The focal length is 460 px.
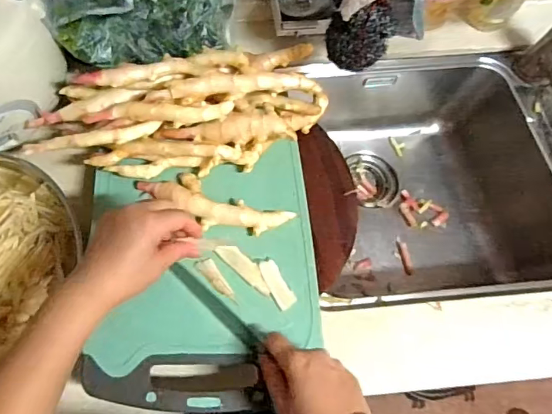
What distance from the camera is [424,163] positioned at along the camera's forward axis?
0.966m

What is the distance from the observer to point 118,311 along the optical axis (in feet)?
1.705

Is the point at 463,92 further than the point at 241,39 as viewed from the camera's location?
Yes

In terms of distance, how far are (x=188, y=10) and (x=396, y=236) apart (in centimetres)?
54.9

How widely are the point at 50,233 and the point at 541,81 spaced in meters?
0.805

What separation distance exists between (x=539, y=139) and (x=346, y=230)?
1.325ft

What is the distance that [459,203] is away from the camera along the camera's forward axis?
36.54 inches

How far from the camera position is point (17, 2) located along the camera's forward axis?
18.54 inches

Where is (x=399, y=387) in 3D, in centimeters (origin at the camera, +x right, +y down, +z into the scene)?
(13.3, 20.1, 60.7)

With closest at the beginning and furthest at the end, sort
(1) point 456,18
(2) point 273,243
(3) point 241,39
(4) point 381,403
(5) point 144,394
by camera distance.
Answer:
(5) point 144,394 < (2) point 273,243 < (3) point 241,39 < (1) point 456,18 < (4) point 381,403

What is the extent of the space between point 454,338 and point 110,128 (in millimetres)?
492

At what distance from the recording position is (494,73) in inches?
32.45

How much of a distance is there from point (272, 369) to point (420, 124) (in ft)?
2.210

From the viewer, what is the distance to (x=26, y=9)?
19.06 inches

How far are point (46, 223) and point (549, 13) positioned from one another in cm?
85.3

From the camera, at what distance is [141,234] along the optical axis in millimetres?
403

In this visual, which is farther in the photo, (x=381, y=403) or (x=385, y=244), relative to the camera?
(x=381, y=403)

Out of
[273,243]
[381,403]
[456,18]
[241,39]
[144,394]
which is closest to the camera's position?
[144,394]

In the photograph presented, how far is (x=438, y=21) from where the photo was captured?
2.600 feet

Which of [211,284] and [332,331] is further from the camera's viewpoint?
[332,331]

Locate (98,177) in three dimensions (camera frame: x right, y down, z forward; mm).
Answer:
(-234, -38, 580)

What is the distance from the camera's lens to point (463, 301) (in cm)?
66.4

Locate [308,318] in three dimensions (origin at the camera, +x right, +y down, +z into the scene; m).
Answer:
(0.030, 0.122, 0.565)
